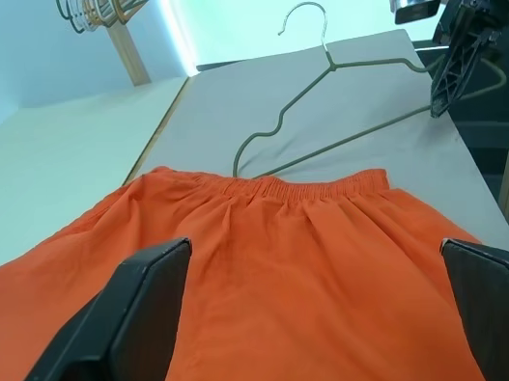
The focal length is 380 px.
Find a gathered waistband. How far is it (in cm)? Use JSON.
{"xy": [365, 182], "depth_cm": 34.2}
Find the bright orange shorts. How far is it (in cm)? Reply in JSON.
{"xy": [321, 332], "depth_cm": 24.2}
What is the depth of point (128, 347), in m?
0.065
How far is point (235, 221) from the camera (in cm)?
34.1
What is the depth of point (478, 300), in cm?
8.6
